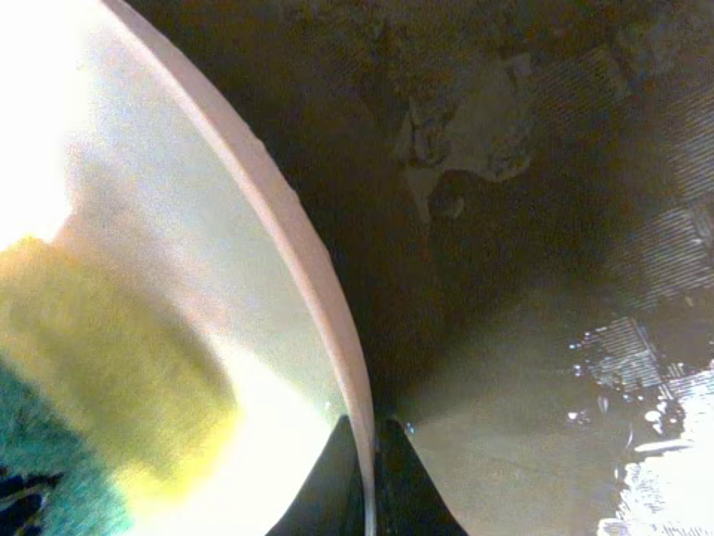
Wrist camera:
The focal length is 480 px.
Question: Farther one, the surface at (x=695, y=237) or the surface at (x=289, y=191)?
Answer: surface at (x=289, y=191)

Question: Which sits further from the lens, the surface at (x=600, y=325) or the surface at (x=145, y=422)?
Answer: surface at (x=145, y=422)

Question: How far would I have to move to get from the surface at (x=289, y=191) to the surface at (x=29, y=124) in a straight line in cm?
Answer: 6.2

